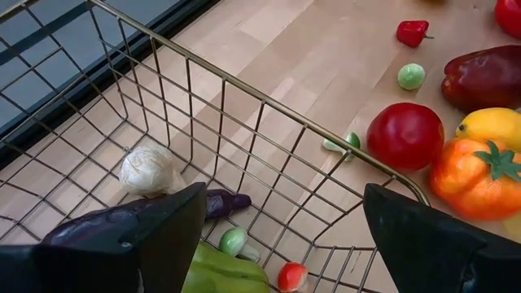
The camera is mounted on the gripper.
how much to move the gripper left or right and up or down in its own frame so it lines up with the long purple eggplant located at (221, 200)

left: 4.6 cm / down: 6.3 cm

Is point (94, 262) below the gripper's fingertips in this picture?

yes

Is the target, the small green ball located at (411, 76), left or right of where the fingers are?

right

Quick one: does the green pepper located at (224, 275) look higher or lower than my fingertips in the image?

lower

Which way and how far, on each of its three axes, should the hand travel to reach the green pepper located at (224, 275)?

left: 3.8 cm / down: 9.5 cm / forward: 5.0 cm

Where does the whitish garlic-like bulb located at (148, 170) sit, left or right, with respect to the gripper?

left

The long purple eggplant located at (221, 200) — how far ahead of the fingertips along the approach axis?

approximately 10.1 cm

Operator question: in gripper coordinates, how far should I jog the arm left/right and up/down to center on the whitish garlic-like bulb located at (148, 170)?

left: 10.5 cm / down: 3.6 cm

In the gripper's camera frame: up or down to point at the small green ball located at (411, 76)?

up

